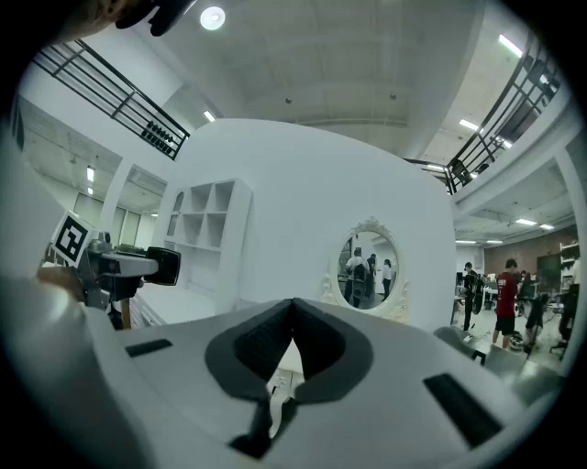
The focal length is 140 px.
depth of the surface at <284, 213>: 1.184m
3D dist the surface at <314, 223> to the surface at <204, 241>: 0.968m
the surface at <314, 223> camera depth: 1.091m
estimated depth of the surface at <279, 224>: 1.176m
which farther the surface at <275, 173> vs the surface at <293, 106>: the surface at <293, 106>
